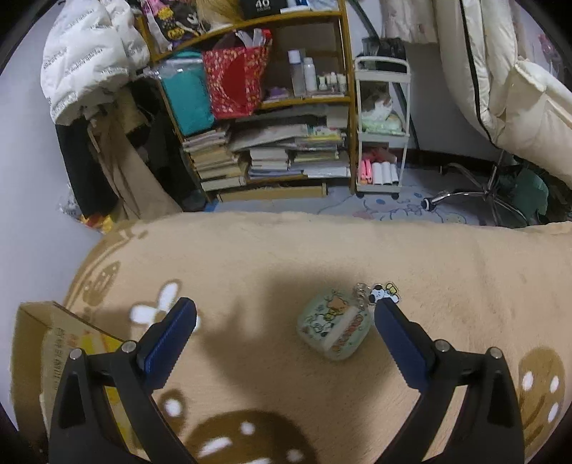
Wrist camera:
the white trolley at x=381, y=128 camera depth: 65.5 cm
the bookshelf at x=272, y=156-the small pale green cartoon case at x=334, y=327 closer to camera: The small pale green cartoon case
the keychain charm at x=383, y=292 depth: 18.7 cm
the spot at x=339, y=244 observed depth: 24.2 cm
the spot at x=397, y=270 vs the spot at x=220, y=94 farther: The spot at x=220, y=94
the spot at x=350, y=190 distance from lens: 91.3 cm
closer one (the spot at x=329, y=275, the spot at x=345, y=182): The spot at x=329, y=275
